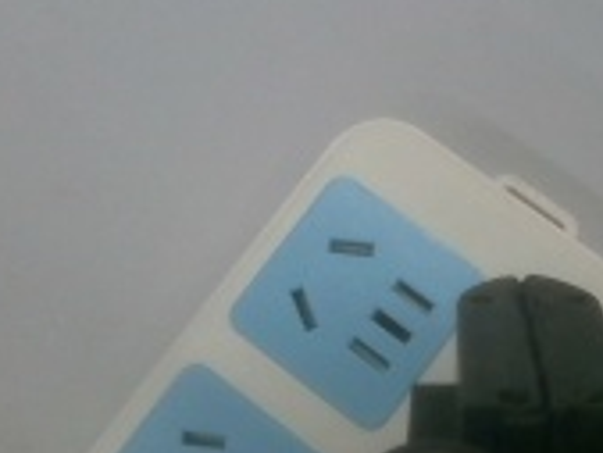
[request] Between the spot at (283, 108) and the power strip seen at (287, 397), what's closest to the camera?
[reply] power strip seen at (287, 397)
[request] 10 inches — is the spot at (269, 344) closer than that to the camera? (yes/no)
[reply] yes
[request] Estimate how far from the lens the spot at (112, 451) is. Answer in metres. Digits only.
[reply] 0.142
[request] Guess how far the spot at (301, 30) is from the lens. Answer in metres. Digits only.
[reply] 0.183
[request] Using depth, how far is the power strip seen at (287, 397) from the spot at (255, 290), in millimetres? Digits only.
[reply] 20
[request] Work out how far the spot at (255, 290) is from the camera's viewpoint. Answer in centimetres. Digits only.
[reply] 14.2
